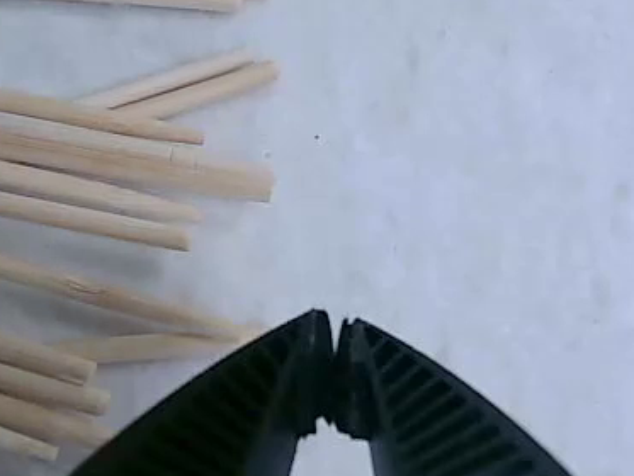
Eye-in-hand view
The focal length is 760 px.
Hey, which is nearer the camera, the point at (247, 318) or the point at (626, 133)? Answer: the point at (247, 318)
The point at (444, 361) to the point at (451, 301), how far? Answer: ~16mm
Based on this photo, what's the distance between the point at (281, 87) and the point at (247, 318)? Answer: ~66mm
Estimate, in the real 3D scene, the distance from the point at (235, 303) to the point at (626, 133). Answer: ~131mm
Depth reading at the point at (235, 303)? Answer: ~190mm
